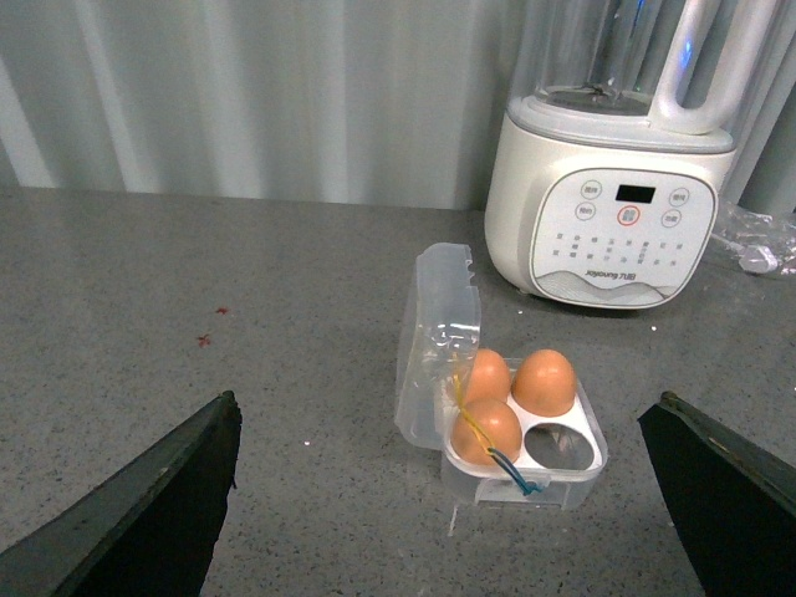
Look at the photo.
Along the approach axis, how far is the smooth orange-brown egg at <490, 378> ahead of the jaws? 178 mm
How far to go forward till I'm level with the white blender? 346 mm
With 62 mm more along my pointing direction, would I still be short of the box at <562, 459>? yes
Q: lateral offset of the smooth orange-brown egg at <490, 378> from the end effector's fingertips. right 52 mm
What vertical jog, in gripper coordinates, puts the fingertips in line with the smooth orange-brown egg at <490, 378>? down 133 mm
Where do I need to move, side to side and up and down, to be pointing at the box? right 93 mm, down 164 mm
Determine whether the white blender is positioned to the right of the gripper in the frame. yes
